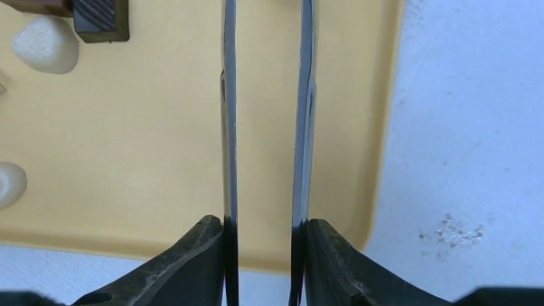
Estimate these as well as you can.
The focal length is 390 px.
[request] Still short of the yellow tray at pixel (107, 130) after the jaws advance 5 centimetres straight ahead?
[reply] Yes
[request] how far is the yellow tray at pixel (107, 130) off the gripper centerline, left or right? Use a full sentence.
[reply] For the fingers to line up with the yellow tray at pixel (107, 130), the hand should shift 9.3 centimetres to the left.
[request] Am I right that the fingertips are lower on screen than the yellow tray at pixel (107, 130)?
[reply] Yes.
